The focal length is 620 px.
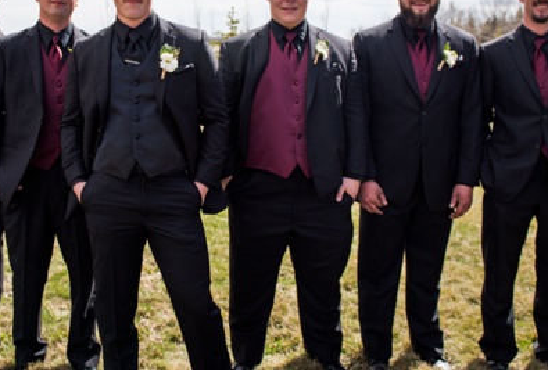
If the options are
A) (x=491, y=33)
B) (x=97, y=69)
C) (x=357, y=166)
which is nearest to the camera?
(x=97, y=69)

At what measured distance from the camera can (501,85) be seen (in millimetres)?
4832

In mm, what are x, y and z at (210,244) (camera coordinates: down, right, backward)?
(729, -805, -7798)

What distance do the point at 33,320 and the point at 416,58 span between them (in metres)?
3.51

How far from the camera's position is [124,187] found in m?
3.77

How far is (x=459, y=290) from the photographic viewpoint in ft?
22.1

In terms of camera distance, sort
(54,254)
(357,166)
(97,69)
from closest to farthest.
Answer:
(97,69) < (357,166) < (54,254)

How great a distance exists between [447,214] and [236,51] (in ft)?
6.60

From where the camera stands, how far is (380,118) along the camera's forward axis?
466cm

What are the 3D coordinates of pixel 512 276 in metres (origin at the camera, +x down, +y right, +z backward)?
(0.66, 1.76, -5.09)

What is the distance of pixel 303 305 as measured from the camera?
16.1ft

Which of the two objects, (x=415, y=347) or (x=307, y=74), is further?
(x=415, y=347)

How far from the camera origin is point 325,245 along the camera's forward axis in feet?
15.0

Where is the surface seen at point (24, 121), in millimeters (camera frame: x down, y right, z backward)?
(-443, -1765, -4185)

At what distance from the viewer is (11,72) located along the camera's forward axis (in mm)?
4154

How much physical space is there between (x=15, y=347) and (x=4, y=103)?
6.14 ft

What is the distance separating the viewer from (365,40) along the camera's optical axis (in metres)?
4.67

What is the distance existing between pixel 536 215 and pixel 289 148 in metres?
2.08

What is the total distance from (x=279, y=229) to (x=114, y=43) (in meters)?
1.76

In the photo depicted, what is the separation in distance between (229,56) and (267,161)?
80 cm

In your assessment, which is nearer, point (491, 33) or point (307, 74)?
point (307, 74)

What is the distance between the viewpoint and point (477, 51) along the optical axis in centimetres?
480

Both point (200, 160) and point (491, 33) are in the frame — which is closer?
point (200, 160)
